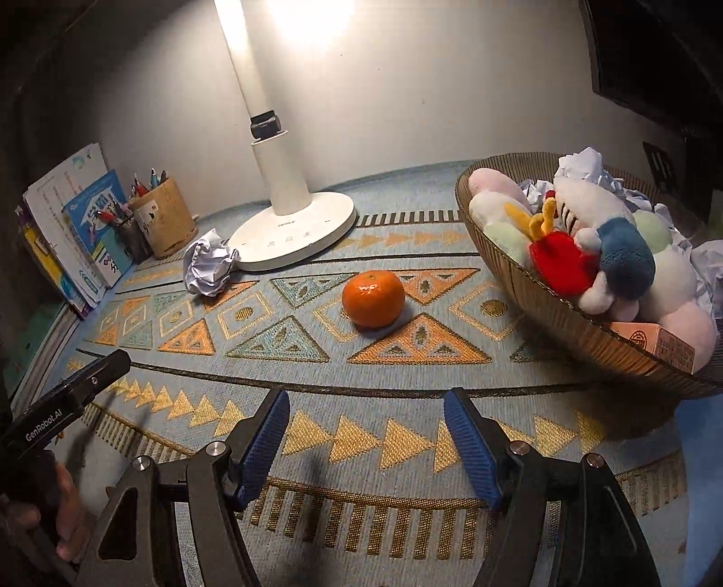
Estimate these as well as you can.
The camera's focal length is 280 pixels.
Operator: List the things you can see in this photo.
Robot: There is an orange citrus fruit, a white lamp, crumpled paper, a basket of plush toys, containers of pens, some books and papers, and gripper jaws, with part of a hand at the left edge.
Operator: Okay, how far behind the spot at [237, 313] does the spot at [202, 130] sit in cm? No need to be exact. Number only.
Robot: 7
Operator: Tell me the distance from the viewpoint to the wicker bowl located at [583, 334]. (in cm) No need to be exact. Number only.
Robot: 8
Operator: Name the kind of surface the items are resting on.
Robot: A table covered with a patterned cloth
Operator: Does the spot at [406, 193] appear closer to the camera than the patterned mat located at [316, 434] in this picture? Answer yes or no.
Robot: no
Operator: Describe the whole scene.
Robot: A lit white lamp stands on a blue-grey patterned cloth, with an orange fruit in the middle and a crumpled ball of paper beside the lamp base. Books, papers and pen holders are on the left, while a large basket on the right holds plush toys, crumpled paper and a small box. Two gripper jaws with blue pads reach in from the bottom, and part of a hand shows at the lower left.
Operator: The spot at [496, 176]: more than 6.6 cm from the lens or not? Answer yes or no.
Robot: yes
